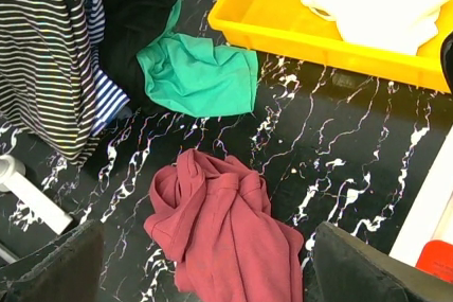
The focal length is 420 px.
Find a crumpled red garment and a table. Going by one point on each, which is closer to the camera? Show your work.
Crumpled red garment: pixel (232, 249), depth ≈ 45.7 cm
Table: pixel (150, 278), depth ≈ 54.4 cm
Compare the depths: 45.7 < 54.4
Answer: crumpled red garment
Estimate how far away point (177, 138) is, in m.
0.623
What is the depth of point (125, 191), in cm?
61.5
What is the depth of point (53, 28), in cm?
50.9
